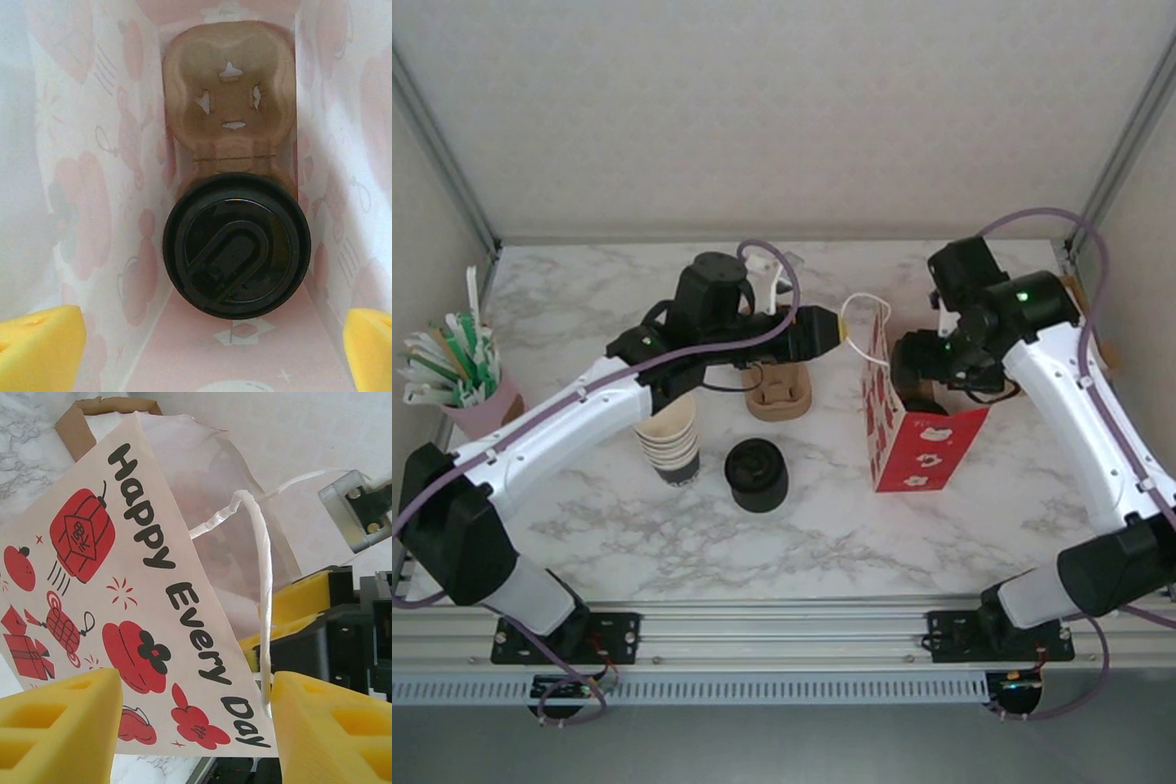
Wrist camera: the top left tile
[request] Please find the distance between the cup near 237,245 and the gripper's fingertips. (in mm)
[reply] 88 mm
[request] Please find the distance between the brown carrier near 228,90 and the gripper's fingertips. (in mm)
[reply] 251 mm
